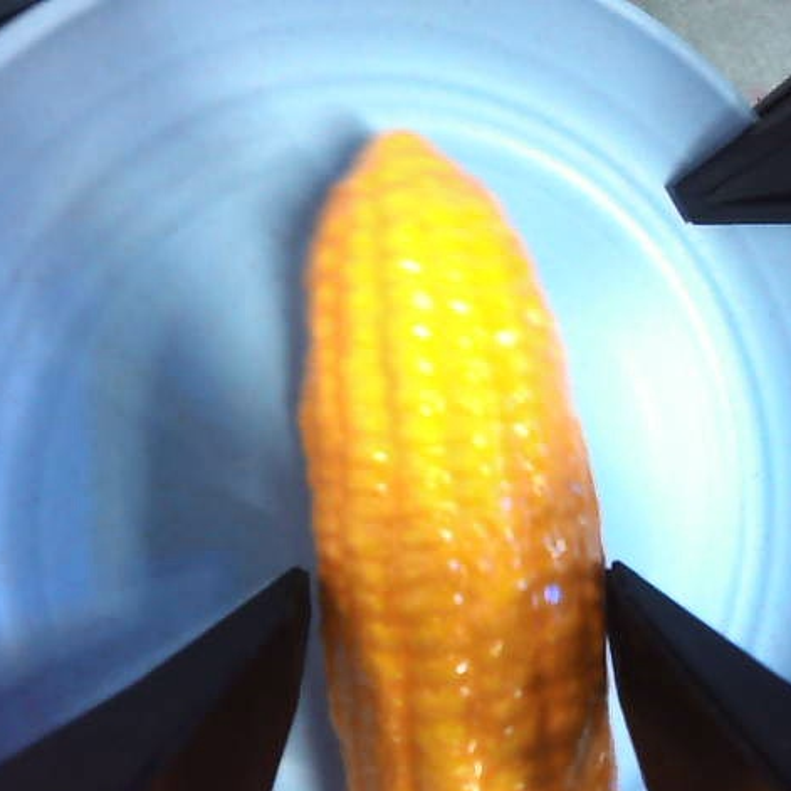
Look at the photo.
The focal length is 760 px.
Starting from the corn, which way in the image do you go to reach the plate @ (128, 160): up or down? -> up
Horizontally in the image, which side of the plate @ (128, 160) is the gripper on? -> right
Is the corn to the right of the plate @ (128, 160) or to the left of it, in the image? -> right
